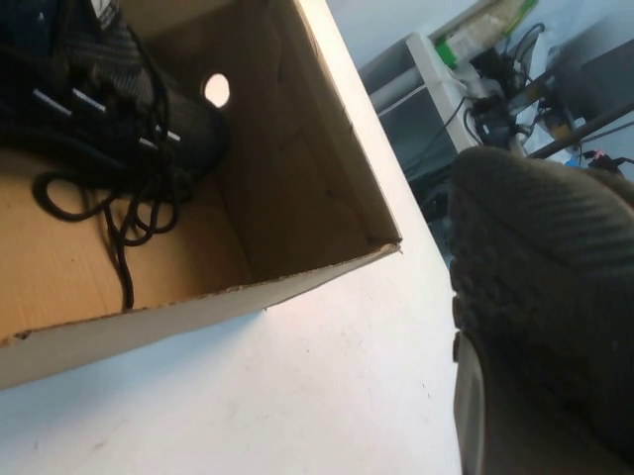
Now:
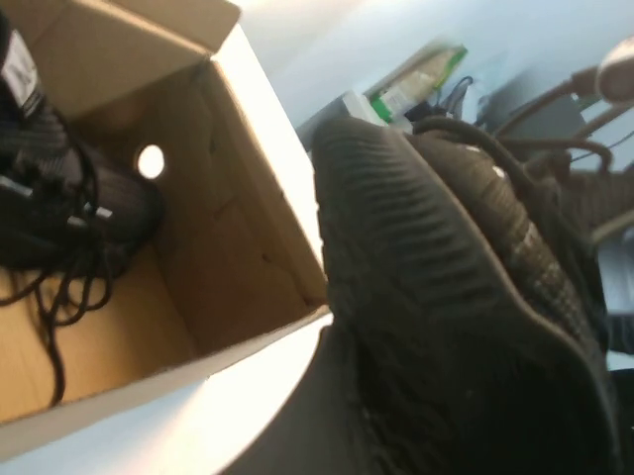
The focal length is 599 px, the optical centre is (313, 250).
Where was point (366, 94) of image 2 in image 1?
[431, 37]
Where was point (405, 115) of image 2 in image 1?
[470, 61]
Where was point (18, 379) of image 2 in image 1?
[89, 293]
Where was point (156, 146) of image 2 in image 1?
[222, 76]
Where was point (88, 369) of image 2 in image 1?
[154, 290]
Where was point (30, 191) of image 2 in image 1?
[103, 107]
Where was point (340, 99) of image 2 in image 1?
[403, 42]
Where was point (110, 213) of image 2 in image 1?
[178, 138]
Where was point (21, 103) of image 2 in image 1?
[98, 14]
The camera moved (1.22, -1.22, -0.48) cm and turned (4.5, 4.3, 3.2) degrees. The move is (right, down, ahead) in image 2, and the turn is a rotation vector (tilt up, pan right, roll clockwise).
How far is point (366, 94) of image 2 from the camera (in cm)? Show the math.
Same point in image 1: (431, 37)
Lens distortion: small
Without the rotation = (431, 37) rotated by (-4.5, -4.3, -3.2) degrees = (372, 86)
Parallax in y = 86 - 94 = -8 px, too small to triangulate
Depth: about 133.9 cm
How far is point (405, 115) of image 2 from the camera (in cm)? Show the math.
Same point in image 1: (470, 61)
Lens distortion: small
Without the rotation = (470, 61) rotated by (-4.5, -4.3, -3.2) degrees = (411, 107)
Parallax in y = 107 - 115 = -8 px, too small to triangulate
Depth: about 148.8 cm
